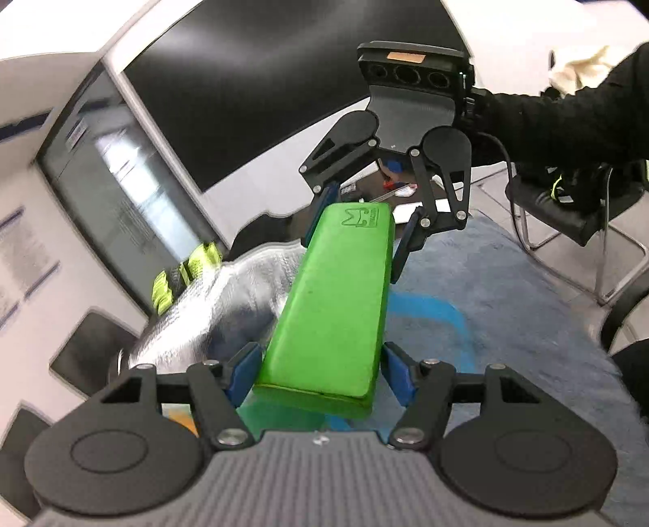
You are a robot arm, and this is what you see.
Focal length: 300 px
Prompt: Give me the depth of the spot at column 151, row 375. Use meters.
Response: 0.081 meters

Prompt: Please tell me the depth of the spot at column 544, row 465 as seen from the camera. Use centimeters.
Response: 4.1 centimeters

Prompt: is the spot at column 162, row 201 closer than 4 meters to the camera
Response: yes

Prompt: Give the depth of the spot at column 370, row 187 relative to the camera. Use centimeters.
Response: 93.0 centimeters

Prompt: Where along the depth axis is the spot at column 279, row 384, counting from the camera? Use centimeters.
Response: 12.0 centimeters

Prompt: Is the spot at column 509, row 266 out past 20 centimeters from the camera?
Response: yes

